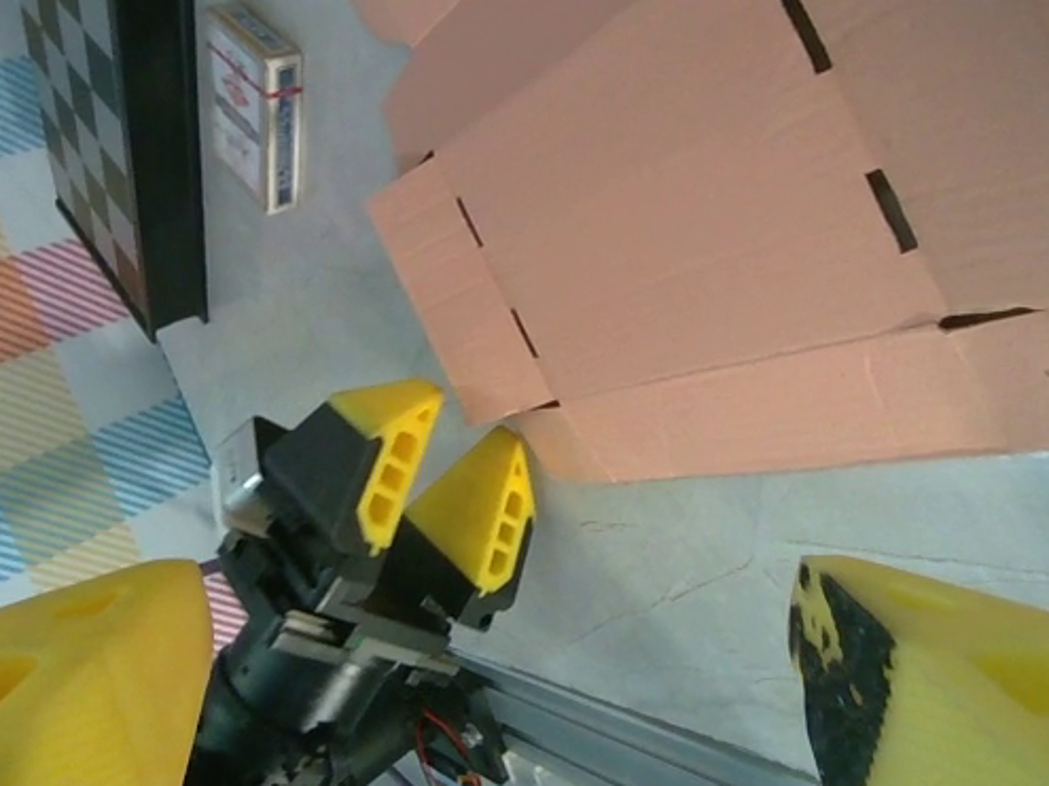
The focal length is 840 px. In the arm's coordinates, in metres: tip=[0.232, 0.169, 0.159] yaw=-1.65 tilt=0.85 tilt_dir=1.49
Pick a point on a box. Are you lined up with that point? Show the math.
Box: at (255, 62)
Going straight down, the gripper lands at: (1003, 241)
Error right in the image ~ -0.309 m
Error up in the image ~ 0.000 m
Image right, in the arm's axes = (cos(yaw), sin(yaw)) = (cos(-1.65), sin(-1.65)) = (-0.079, -0.997)
Image up, in the arm's axes = (-sin(yaw), cos(yaw)) = (0.997, -0.079)
Move = error right * image right + error up * image up = -0.309 * (-0.079, -0.997) + 0.000 * (0.997, -0.079) = (0.024, 0.308) m
Target = tip + move = (0.232, 0.169) + (0.024, 0.308) = (0.256, 0.477) m
Length of the move = sqrt(0.024**2 + 0.308**2) = 0.309 m
Lined up (within 0.02 m)? 0.309 >= 0.02, so no
